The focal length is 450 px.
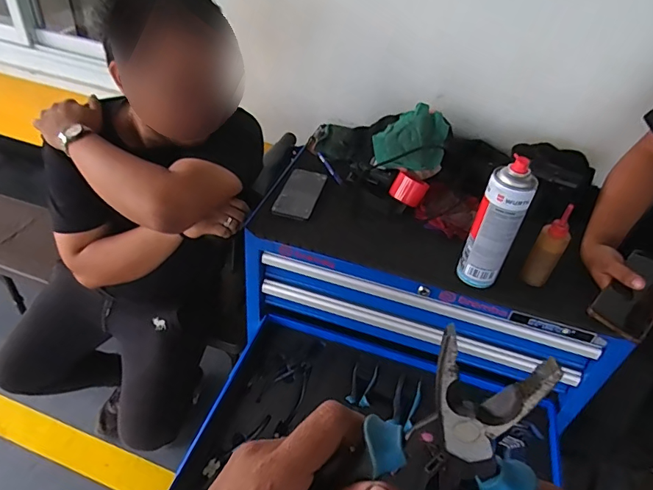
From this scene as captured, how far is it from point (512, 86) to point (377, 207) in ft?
1.656

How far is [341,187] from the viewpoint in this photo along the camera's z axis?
94.1 centimetres

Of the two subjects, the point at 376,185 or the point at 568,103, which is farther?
the point at 568,103

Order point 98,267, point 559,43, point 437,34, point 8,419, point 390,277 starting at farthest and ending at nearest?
point 8,419
point 437,34
point 559,43
point 98,267
point 390,277

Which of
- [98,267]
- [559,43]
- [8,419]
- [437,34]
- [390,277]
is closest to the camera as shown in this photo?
[390,277]

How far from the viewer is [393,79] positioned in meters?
1.191

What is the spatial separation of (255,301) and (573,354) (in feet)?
1.949

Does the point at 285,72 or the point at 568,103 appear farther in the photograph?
the point at 285,72

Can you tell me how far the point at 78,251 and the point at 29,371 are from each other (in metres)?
0.496

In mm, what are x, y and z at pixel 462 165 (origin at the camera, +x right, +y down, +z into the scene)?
(305, -179, 1013)

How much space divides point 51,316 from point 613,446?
1481 mm

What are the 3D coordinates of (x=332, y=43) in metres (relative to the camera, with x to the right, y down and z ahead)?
(0.014, -0.527, 1.181)

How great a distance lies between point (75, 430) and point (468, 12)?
1.648 meters

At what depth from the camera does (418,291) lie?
782 mm

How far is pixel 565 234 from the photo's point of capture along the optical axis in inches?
28.00

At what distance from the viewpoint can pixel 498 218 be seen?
0.671 m

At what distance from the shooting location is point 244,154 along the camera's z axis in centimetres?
98.4

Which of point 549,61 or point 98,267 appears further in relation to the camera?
point 549,61

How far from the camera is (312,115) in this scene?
1261 millimetres

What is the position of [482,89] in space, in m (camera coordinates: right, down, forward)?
(0.384, -0.384, 1.118)

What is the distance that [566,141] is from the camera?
41.61 inches

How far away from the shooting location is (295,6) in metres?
1.145

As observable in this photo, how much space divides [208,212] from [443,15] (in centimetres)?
75.2
